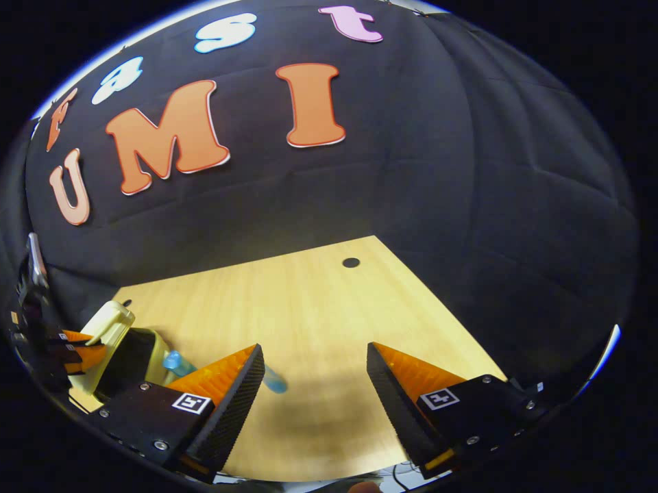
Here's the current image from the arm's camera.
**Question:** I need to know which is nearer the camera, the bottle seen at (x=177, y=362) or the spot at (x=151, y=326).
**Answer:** The bottle seen at (x=177, y=362) is nearer the lens.

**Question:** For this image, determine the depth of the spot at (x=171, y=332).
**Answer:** Maybe 0.426 m.

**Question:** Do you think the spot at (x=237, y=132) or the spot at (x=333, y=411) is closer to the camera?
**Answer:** The spot at (x=333, y=411), I think.

